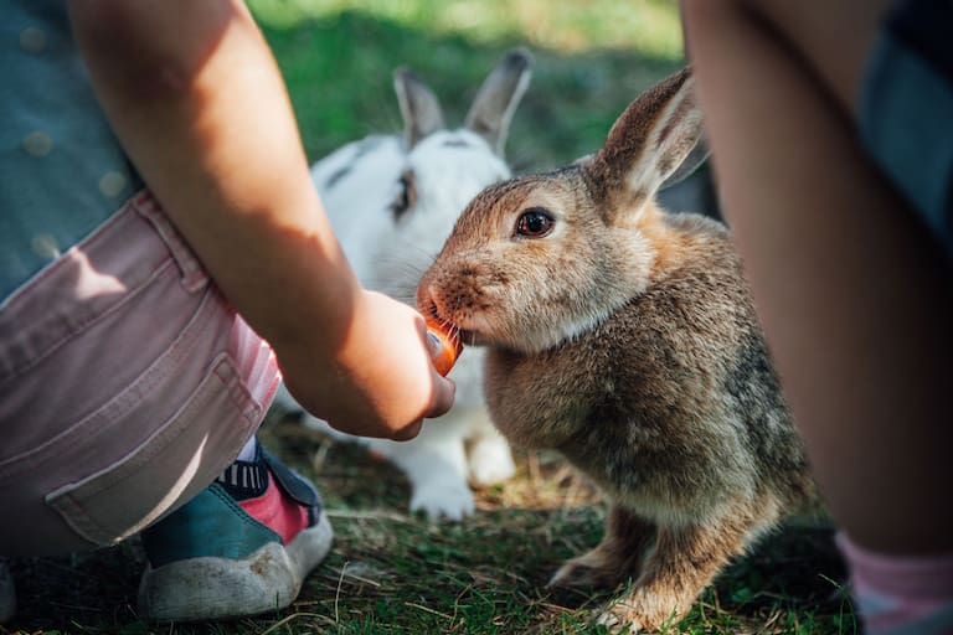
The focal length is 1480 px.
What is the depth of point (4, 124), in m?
0.645
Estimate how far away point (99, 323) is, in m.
0.644
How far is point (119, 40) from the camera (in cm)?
58.7
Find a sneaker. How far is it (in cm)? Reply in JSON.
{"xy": [236, 545], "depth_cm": 77.6}
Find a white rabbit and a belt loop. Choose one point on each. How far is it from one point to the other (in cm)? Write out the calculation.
White rabbit: at (405, 242), depth ≈ 102.2 cm
Belt loop: at (173, 242), depth ≈ 65.2 cm
Offset across the image ≈ 8.7 cm
Depth offset = 102.2 − 65.2 = 37.0 cm
Distance = √(offset across the image² + depth offset²) = √(8.7² + 37.0²) = 38.0 cm
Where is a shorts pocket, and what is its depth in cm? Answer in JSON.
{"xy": [164, 460], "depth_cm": 67.0}
